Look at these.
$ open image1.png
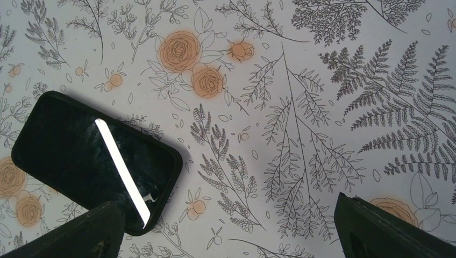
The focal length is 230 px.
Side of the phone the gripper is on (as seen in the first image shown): right
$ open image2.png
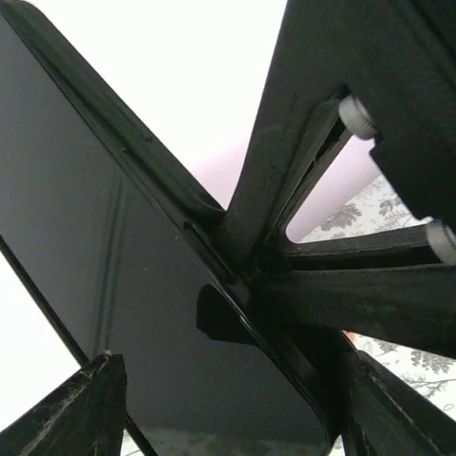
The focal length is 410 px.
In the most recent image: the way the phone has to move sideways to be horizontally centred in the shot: right.
